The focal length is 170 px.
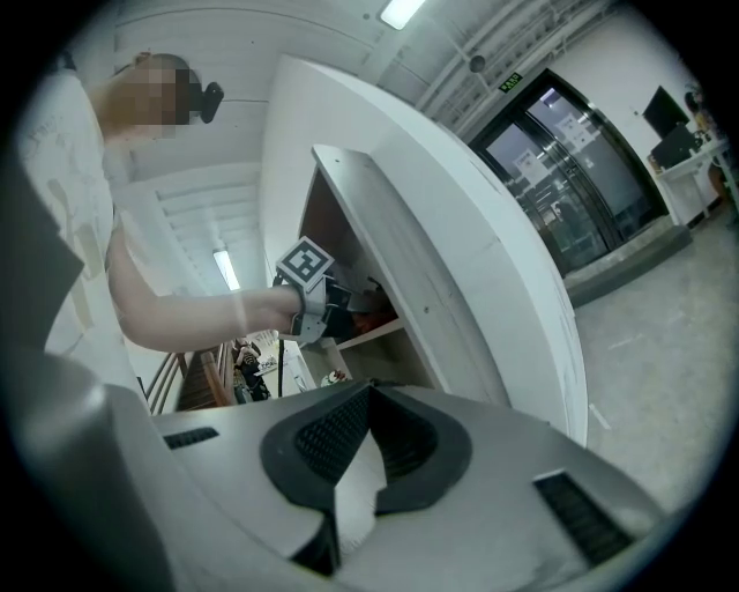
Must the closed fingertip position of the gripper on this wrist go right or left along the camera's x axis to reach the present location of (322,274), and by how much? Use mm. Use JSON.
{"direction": "left", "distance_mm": 62}

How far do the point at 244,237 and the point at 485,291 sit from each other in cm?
297.8

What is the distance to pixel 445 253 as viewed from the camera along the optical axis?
0.870 feet

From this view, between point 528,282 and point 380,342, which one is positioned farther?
point 380,342

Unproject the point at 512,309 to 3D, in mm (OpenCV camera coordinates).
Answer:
(201, 24, 204)

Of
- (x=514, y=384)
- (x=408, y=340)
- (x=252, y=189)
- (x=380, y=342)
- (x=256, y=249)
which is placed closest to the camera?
(x=514, y=384)

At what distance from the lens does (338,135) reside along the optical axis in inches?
14.95

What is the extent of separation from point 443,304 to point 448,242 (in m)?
0.103

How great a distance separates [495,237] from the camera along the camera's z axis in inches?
7.86

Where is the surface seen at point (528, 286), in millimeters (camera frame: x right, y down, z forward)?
(215, -8, 188)

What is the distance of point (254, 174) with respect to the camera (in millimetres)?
1496

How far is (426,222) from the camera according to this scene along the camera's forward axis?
275 millimetres

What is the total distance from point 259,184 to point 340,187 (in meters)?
2.075

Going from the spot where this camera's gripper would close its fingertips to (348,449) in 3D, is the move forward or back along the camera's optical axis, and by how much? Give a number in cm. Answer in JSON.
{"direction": "back", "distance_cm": 2.8}

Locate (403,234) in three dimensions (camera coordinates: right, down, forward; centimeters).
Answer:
(5.0, -8.6, 24.8)

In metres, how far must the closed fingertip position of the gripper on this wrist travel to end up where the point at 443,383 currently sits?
0.123

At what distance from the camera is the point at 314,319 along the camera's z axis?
0.255m

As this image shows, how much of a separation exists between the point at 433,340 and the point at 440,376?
0.136 feet

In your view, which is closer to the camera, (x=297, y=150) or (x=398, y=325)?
(x=398, y=325)

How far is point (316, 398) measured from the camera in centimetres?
8.0

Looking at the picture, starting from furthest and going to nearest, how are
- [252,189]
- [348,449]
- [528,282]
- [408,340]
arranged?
[252,189]
[408,340]
[528,282]
[348,449]

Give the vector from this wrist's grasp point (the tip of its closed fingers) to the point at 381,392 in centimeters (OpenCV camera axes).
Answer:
(1.4, 0.5, -1.5)

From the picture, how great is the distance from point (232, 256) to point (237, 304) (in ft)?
10.112

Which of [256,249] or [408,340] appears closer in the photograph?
[408,340]

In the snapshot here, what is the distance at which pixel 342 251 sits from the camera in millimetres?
510

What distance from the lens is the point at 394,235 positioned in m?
0.236

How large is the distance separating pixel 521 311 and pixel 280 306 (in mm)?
340
